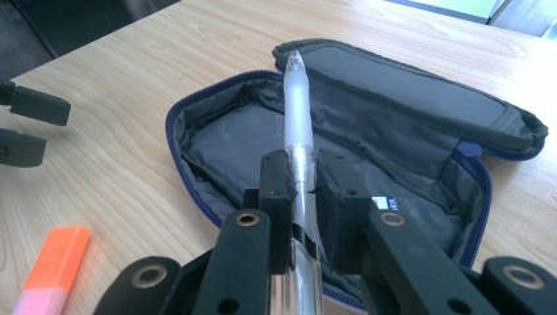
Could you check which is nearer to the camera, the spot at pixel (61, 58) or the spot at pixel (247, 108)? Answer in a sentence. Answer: Of the spot at pixel (61, 58) and the spot at pixel (247, 108), nearest the camera position is the spot at pixel (247, 108).
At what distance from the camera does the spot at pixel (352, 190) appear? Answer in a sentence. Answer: Relative to the camera, the spot at pixel (352, 190) sits at a depth of 7.6 centimetres.
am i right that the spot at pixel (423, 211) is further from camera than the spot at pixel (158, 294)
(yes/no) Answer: yes
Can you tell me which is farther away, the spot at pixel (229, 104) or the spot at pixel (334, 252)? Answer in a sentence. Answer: Out of the spot at pixel (229, 104) and the spot at pixel (334, 252), the one further from the camera is the spot at pixel (229, 104).
